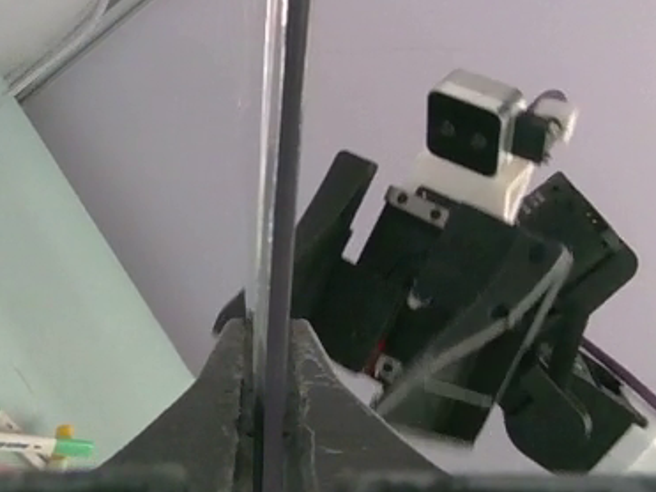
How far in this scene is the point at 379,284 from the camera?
380 mm

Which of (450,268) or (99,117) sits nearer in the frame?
(450,268)

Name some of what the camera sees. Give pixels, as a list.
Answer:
- thin clear wall (273, 78)

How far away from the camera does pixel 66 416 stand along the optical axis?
0.605 meters

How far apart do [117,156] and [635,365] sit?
0.599 m

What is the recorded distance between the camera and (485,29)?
30.17 inches

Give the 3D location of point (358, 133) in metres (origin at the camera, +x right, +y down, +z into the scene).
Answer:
(0.030, -0.119, 0.806)

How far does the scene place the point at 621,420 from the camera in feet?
1.412

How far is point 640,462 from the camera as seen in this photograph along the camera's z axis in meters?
0.427

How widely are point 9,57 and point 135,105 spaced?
143 mm

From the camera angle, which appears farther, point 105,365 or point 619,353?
point 619,353

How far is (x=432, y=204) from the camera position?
0.379 m

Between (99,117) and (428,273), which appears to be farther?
(99,117)

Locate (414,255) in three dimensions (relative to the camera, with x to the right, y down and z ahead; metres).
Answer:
(0.042, 0.005, 0.383)

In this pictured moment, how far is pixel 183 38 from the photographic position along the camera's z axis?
2.707 ft

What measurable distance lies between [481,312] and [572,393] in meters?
0.134

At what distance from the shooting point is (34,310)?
649 millimetres

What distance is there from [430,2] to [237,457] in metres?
0.748
